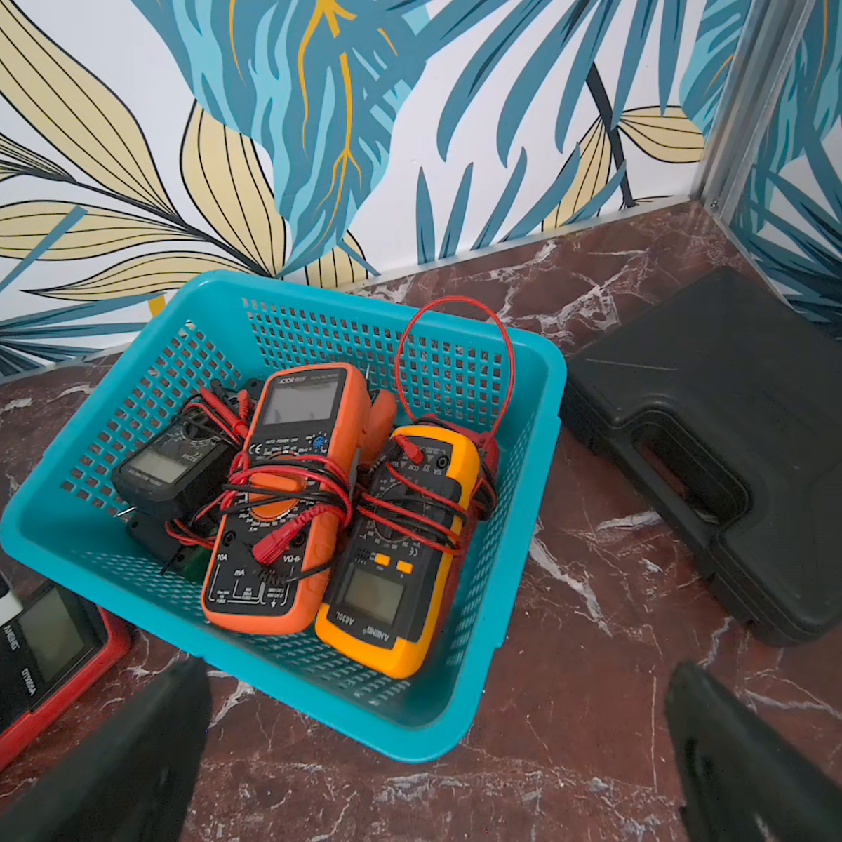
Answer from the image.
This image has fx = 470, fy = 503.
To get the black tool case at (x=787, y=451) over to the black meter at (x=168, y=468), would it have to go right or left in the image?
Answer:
Left
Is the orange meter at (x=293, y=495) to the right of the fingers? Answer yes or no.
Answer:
No
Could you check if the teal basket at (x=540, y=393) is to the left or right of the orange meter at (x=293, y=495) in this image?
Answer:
Right
